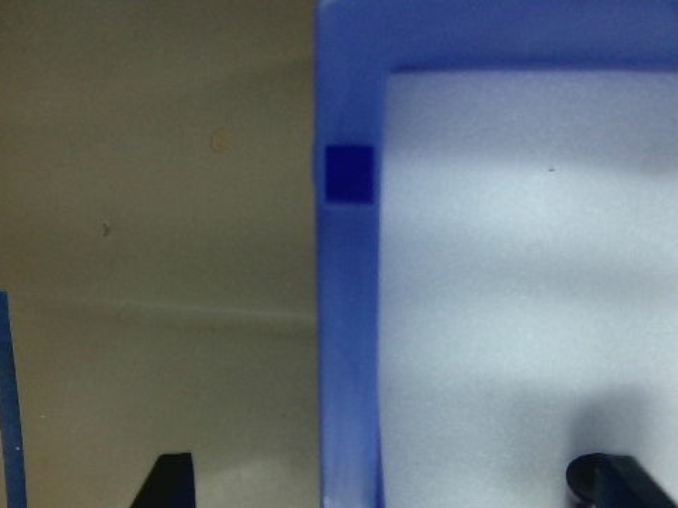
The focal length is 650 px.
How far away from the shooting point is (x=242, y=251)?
26.3 cm

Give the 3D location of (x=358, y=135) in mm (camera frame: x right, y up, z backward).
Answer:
(3, 20, -111)

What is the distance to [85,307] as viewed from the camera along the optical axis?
272 mm

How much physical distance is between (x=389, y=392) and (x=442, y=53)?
0.568 ft

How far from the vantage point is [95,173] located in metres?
0.254

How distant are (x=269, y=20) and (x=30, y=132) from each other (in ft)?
0.332

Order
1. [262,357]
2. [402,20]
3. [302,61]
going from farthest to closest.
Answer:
1. [262,357]
2. [302,61]
3. [402,20]

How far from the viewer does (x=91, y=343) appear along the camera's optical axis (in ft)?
0.912

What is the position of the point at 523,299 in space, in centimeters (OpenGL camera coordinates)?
(6.9, -1.7, -24.6)

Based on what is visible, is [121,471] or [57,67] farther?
[121,471]

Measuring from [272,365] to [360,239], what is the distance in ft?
0.565

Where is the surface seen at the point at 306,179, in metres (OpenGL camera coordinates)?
(-0.013, 0.029, -0.254)

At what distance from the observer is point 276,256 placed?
26.4cm

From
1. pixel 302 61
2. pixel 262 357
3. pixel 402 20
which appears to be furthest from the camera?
pixel 262 357

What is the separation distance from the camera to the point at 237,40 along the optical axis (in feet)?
0.780

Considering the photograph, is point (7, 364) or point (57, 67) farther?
point (7, 364)

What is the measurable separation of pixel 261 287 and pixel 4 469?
0.503ft

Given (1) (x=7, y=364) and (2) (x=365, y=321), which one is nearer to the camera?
(2) (x=365, y=321)

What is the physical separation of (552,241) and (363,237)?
14.2 centimetres

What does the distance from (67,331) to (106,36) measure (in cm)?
12.3

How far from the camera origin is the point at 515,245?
0.240 m

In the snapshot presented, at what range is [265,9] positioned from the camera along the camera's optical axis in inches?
9.23

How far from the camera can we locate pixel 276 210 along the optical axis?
25.7 cm
